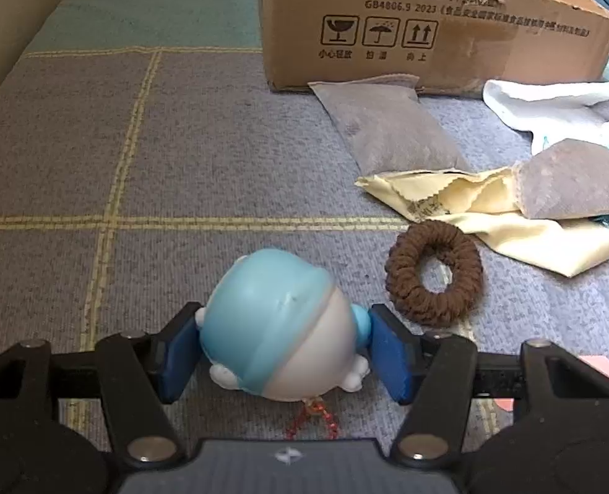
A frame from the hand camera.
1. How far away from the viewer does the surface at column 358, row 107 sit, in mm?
231 mm
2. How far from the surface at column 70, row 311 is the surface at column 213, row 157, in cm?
10.4 cm
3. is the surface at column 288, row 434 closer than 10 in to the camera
yes
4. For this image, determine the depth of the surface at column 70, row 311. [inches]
6.4 in
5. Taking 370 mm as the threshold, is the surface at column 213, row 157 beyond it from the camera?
no
